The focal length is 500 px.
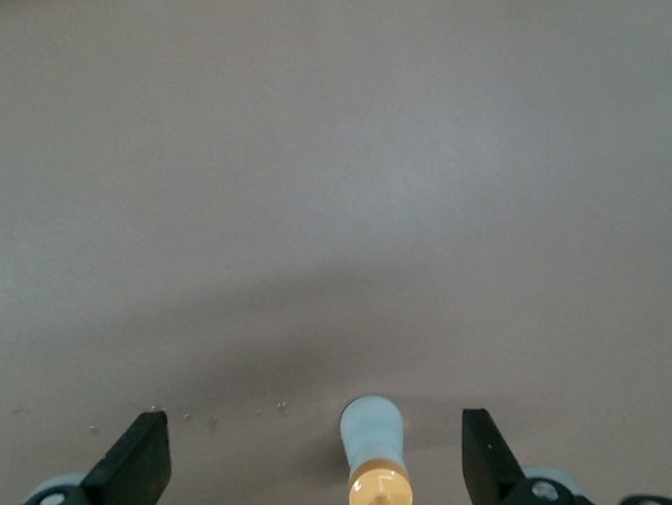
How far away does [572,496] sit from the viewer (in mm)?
104

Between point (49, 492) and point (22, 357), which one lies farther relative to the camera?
point (22, 357)

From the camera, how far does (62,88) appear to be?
55.9cm

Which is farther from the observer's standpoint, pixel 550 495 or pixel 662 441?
pixel 662 441

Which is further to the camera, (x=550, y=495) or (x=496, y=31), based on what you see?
(x=496, y=31)

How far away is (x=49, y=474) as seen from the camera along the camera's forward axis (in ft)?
1.918

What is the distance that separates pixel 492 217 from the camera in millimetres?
558

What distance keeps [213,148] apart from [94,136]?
13.6cm

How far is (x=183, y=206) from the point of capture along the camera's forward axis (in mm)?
564

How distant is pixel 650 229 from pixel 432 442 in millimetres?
350

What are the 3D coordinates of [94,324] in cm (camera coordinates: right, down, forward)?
(-27.4, 8.1, 57.3)

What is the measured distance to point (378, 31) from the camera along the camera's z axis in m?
0.549

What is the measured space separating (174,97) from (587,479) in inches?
25.45

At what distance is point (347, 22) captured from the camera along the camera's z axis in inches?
21.62

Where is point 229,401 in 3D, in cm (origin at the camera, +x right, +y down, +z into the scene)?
(-12.1, 16.9, 57.5)

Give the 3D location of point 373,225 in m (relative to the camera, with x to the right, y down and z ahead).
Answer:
(0.042, -0.031, 0.561)

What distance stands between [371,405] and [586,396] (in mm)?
249

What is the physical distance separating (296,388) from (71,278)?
0.284 meters

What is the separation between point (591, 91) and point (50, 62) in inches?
24.14

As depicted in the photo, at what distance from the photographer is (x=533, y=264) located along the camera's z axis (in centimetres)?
56.0

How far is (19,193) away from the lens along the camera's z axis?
1.858 feet
